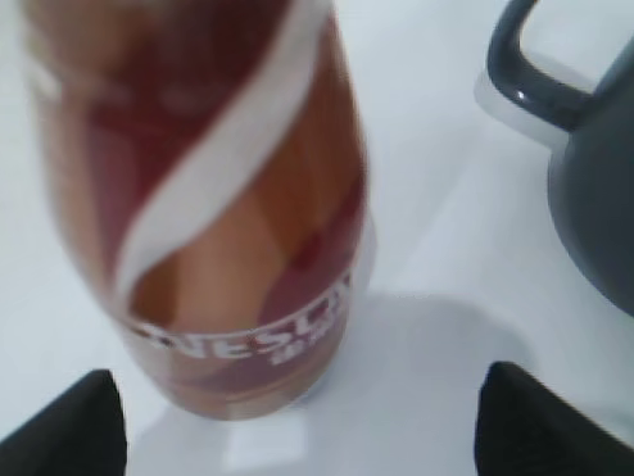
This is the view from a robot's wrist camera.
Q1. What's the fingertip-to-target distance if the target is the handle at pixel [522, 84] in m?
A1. Approx. 0.17 meters.

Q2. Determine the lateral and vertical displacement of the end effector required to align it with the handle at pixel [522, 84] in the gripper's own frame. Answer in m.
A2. Right by 0.08 meters, up by 0.04 meters.

